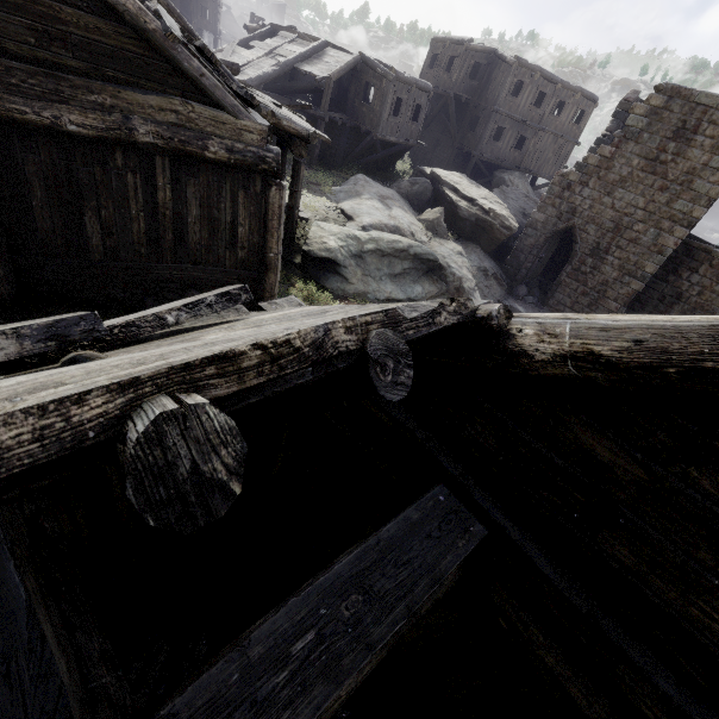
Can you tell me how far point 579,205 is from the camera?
712 inches

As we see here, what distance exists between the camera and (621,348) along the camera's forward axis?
5.71 feet

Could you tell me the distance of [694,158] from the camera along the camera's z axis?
15.3 m

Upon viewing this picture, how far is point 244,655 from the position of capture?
57.8 inches

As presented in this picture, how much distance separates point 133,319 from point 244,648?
6.00 feet

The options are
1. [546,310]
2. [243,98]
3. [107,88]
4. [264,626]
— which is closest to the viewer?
[264,626]

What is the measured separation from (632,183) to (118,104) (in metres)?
19.1

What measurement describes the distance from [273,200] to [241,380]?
7593 millimetres

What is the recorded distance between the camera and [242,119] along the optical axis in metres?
6.93

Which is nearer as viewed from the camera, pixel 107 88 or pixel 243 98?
pixel 107 88

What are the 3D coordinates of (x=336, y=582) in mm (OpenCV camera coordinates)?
(-111, 1053, 1775)

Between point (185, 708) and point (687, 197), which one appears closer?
point (185, 708)

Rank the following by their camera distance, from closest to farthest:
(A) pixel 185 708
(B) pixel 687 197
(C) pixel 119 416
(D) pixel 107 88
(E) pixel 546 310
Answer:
(C) pixel 119 416
(A) pixel 185 708
(D) pixel 107 88
(B) pixel 687 197
(E) pixel 546 310

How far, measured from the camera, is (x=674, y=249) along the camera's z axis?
16360 mm

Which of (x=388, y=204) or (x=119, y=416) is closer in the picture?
(x=119, y=416)

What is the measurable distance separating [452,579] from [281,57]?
26209 mm

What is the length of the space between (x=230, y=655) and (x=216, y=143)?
7.67 m

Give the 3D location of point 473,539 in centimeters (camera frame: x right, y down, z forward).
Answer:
(65, 104, 219)

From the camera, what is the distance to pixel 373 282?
14325 millimetres

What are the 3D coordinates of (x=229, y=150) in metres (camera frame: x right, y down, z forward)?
(-2.39, -3.82, 7.00)

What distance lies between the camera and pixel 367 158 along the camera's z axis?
24.4 meters

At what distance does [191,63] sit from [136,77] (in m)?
0.89

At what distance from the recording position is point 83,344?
202cm
